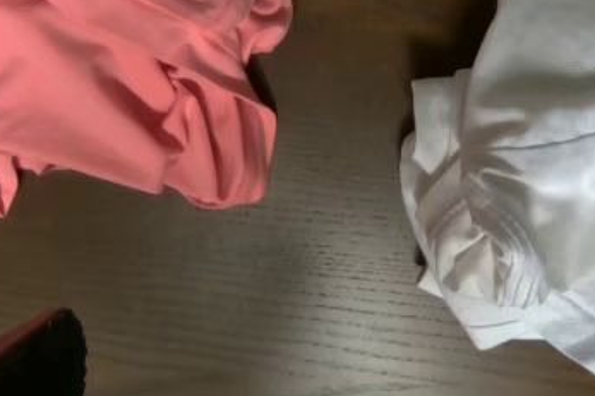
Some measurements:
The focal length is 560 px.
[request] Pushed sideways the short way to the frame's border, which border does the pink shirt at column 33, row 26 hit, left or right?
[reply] left
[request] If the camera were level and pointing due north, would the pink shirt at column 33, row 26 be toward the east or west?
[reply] west
